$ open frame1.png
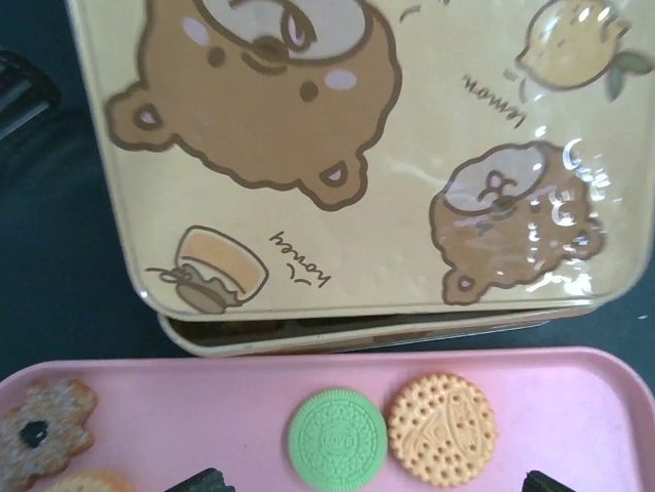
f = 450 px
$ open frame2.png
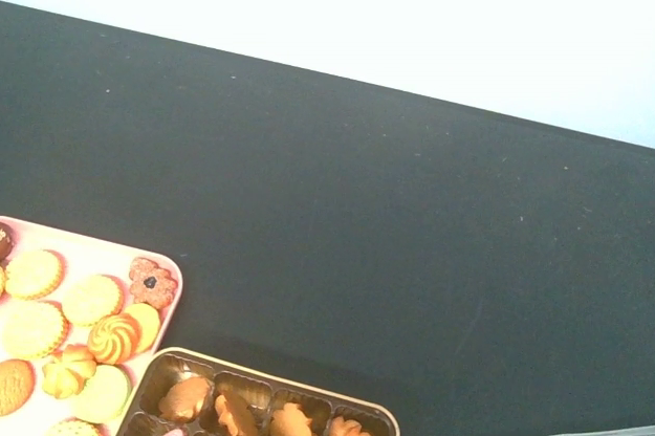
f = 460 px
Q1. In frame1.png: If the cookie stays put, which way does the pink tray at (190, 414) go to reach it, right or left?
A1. right

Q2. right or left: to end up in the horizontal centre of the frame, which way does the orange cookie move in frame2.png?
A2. right

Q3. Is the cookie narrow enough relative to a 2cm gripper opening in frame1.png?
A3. no

